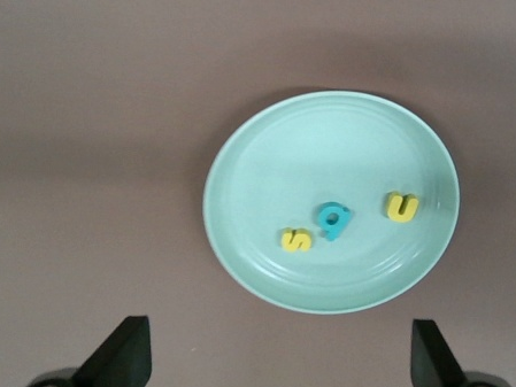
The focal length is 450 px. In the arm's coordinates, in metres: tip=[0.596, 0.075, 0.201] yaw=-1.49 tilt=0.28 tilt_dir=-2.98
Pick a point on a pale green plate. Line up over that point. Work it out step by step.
Pale green plate: pixel (255, 167)
Where the gripper would land: (291, 148)
Offset right in the picture ~ -0.028 m
Offset up in the picture ~ -0.014 m
Picture right, in the arm's axes = (cos(yaw), sin(yaw)) = (cos(-1.49), sin(-1.49)) = (0.081, -0.997)
Picture up, in the arm's axes = (-sin(yaw), cos(yaw)) = (0.997, 0.081)
Move = offset right * picture right + offset up * picture up = -0.028 * (0.081, -0.997) + (-0.014) * (0.997, 0.081) = (-0.016, 0.027) m
New position = tip + move = (0.596, 0.075) + (-0.016, 0.027) = (0.580, 0.102) m
Length of the move = sqrt((-0.016)**2 + 0.027**2) = 0.031 m
Lined up before the move (within 0.02 m)? 0.031 >= 0.02, so no
